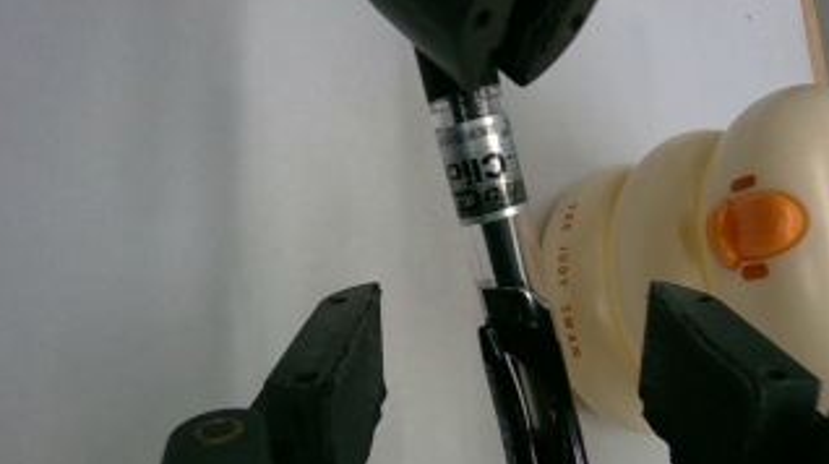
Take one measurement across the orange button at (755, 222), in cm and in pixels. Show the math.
Actual span ≈ 1.6 cm
Edge pixels: (746, 195), (767, 256)
Span in pixels = √((767 − 746)² + (256 − 195)²) = 65 px
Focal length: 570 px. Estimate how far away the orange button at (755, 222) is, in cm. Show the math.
Depth = focal length × actual span / span in pixels = 570 × 1.6 / 65 = 14.0 cm
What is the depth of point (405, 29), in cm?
7.8
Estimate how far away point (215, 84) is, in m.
0.15
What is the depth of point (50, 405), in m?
0.12
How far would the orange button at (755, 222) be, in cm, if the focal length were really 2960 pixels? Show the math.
Depth = focal length × actual span / span in pixels = 2960 × 1.6 / 65 = 72.9 cm
